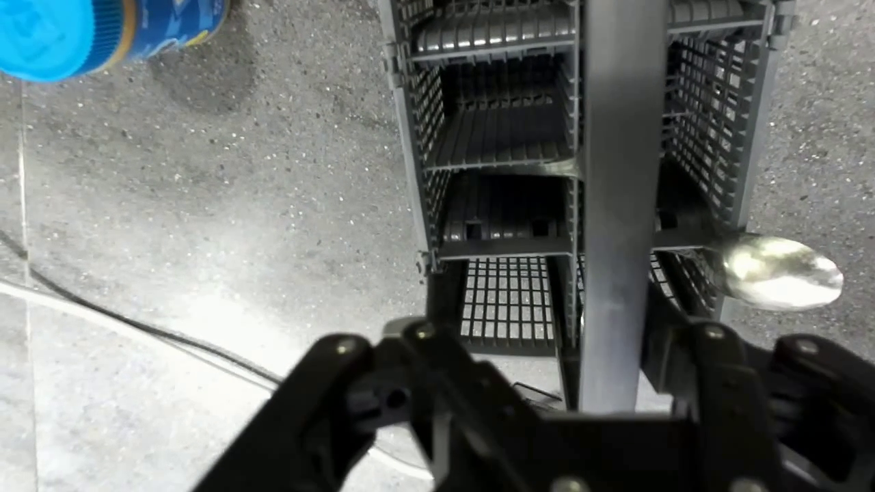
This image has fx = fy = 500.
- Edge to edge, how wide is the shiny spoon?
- Close to 3.2 cm.
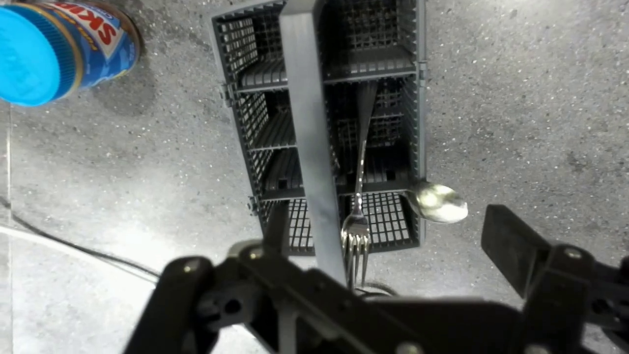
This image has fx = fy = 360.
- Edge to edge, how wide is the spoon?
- Close to 3.0 cm.
